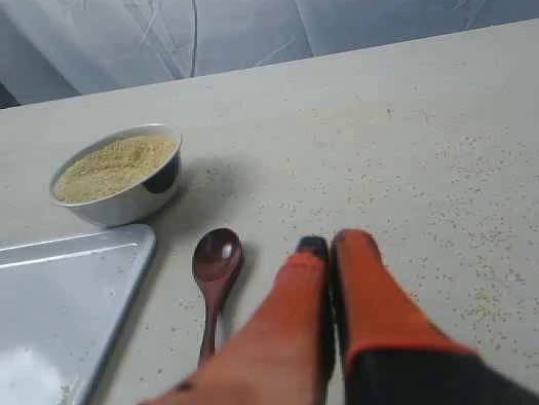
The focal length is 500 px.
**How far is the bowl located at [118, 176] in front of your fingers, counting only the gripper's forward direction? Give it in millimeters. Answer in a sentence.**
It's 325 millimetres.

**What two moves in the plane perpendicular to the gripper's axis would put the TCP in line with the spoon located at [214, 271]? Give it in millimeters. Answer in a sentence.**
Go 84 millimetres to the left and 153 millimetres down.

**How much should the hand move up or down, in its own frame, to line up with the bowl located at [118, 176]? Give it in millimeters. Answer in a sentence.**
The up/down offset of the bowl located at [118, 176] from the tool axis, in the gripper's own frame, is 122 millimetres down.

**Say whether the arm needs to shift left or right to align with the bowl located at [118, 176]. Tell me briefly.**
Left, as far as I can tell.

